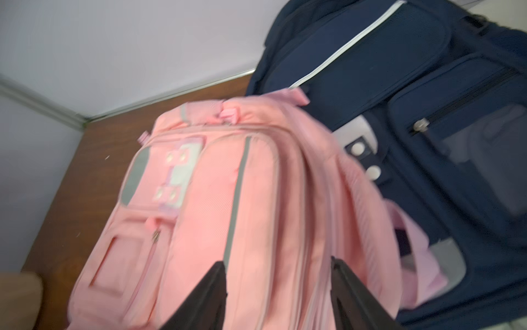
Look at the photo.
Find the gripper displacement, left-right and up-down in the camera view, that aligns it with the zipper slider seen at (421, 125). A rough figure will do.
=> 0.19 meters to the right; 0.03 meters up
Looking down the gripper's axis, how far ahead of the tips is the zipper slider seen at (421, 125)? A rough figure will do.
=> ~0.16 meters
